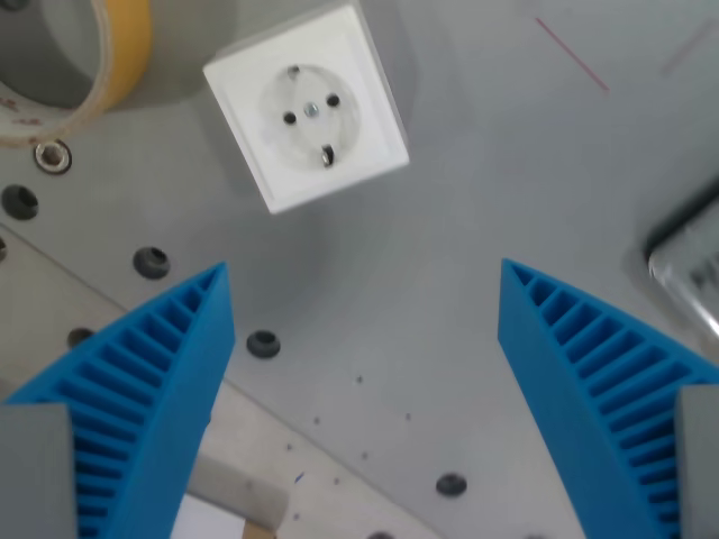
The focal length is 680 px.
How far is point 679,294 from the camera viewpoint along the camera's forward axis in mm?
330

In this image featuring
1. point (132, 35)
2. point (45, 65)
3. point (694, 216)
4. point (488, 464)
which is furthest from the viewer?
point (488, 464)

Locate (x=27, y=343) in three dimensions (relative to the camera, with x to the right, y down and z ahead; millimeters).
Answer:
(-176, 35, 359)

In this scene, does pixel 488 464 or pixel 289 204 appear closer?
pixel 289 204

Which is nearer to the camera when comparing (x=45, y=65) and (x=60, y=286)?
(x=45, y=65)

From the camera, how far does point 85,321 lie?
1.161 feet

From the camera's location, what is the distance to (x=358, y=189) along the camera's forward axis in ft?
1.060

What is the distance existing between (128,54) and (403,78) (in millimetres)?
115

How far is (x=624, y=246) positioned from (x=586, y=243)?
18 millimetres

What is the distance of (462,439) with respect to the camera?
1.263 feet

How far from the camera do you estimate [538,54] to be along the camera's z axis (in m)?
0.298

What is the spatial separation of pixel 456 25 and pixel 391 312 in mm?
142

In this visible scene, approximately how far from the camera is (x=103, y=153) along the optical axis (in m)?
0.317

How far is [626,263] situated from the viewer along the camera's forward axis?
0.338 metres

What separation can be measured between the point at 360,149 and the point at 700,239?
0.557 feet

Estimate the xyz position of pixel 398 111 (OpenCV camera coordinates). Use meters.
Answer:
(0.016, -0.075, 0.307)

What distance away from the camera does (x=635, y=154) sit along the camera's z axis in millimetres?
316

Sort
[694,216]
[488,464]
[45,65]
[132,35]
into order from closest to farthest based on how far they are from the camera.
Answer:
[132,35] → [45,65] → [694,216] → [488,464]

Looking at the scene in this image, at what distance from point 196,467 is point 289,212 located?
0.167m

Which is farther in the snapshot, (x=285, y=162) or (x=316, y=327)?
(x=316, y=327)

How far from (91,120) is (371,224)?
13.6 centimetres

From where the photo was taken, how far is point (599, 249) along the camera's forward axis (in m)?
0.336

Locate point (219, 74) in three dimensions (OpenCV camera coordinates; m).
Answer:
(-0.054, -0.076, 0.258)
